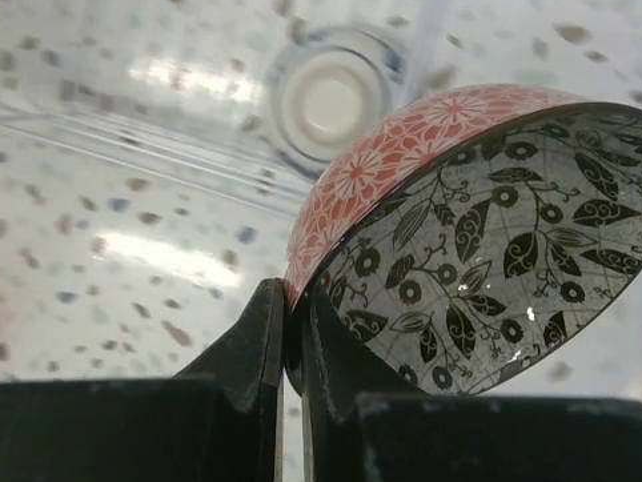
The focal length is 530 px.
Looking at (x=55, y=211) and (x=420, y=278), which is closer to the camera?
(x=420, y=278)

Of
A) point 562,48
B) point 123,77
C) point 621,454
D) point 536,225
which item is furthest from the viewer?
point 123,77

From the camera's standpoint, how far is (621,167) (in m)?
0.15

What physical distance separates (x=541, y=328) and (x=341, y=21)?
299 millimetres

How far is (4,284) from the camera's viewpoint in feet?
1.64

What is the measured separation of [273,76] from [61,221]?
241mm

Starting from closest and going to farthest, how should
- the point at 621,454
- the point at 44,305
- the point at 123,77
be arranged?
the point at 621,454
the point at 123,77
the point at 44,305

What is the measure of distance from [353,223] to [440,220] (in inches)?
3.02

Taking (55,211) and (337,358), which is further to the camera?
(55,211)

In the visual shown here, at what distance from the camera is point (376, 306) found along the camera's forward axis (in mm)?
182

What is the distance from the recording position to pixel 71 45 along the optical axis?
1.512 ft

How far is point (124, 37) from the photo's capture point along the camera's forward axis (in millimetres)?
447

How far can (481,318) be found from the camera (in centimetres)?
19.1

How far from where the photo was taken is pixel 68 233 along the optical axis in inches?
18.75

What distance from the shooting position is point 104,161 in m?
0.46

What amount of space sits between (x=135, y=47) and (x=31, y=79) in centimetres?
11.5

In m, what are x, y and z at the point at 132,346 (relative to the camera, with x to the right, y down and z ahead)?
(-0.171, 0.096, 0.468)

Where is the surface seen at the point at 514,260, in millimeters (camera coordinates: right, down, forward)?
(68, 7, 187)

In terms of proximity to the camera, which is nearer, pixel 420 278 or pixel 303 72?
pixel 420 278

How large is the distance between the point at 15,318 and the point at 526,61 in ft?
1.66

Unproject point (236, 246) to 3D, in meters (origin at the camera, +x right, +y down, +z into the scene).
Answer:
(-0.071, 0.005, 0.436)

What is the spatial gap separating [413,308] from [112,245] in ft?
1.17

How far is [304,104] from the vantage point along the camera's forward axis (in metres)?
0.37
